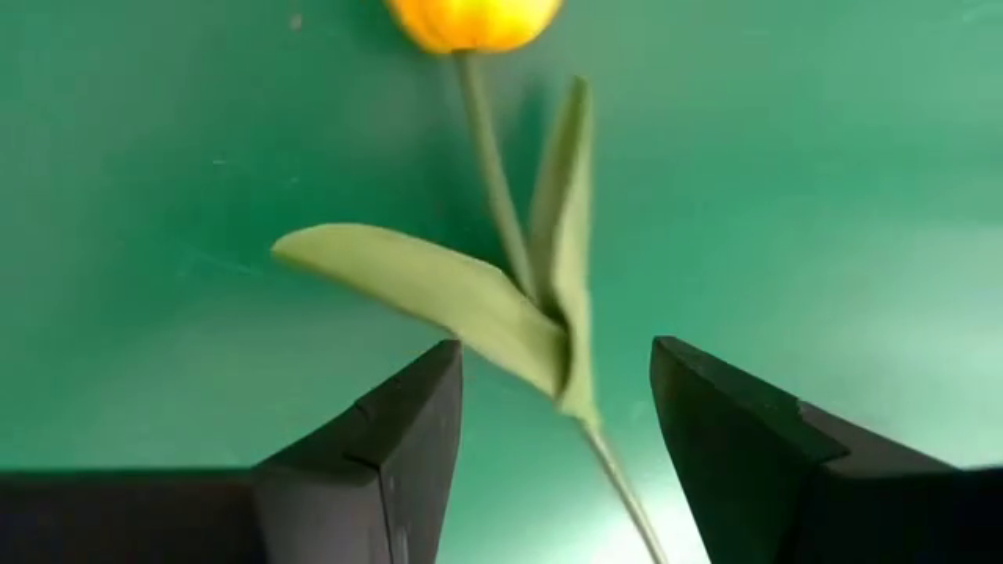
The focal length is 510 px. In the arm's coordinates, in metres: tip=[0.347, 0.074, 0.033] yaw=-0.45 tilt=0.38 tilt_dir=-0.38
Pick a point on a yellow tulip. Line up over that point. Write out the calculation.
Yellow tulip: pixel (500, 187)
Spot straight below the gripper: (508, 324)
Gap right in the picture ≈ 0.000 m
Gap up in the picture ≈ 0.034 m
Picture right, in the arm's axes = (cos(yaw), sin(yaw)) = (cos(-0.45), sin(-0.45)) = (0.900, -0.435)
Picture up, in the arm's axes = (-sin(yaw), cos(yaw)) = (0.435, 0.900)
Move = gap right * picture right + gap up * picture up = 0.000 * (0.900, -0.435) + 0.034 * (0.435, 0.900) = (0.015, 0.031) m
Goal = tip + move = (0.347, 0.074) + (0.015, 0.031) = (0.362, 0.105) m
Length of the move = sqrt(0.015^2 + 0.031^2) = 0.034 m
Lined up before moving (within 0.02 m)? 0.034 >= 0.02, so no
